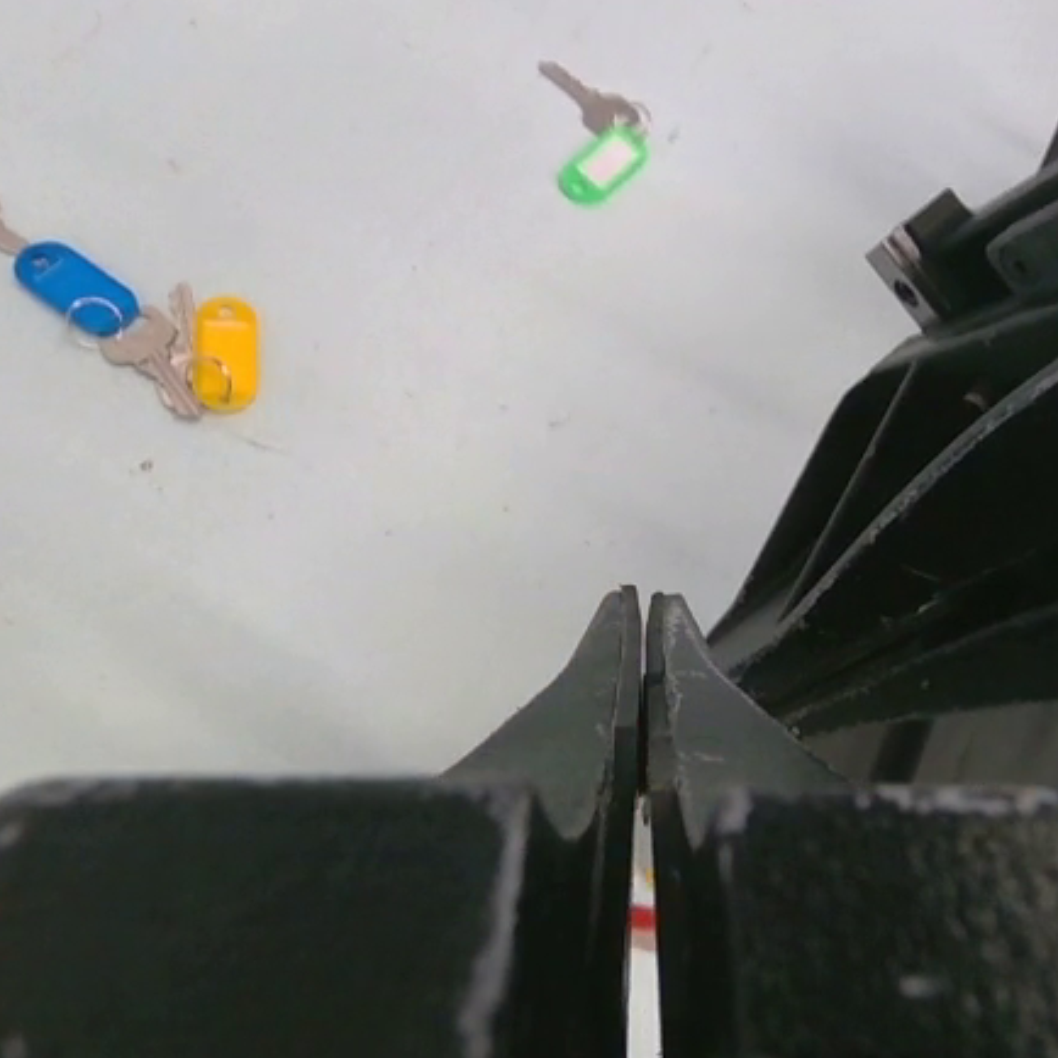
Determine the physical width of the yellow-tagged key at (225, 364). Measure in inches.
Close to 0.9 inches.

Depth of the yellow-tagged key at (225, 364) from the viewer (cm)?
Somewhere near 34.3 centimeters.

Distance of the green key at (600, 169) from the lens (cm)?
Roughly 42.4 centimeters from the viewpoint.

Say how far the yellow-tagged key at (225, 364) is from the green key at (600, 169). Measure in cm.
It comes to 18.3 centimeters.

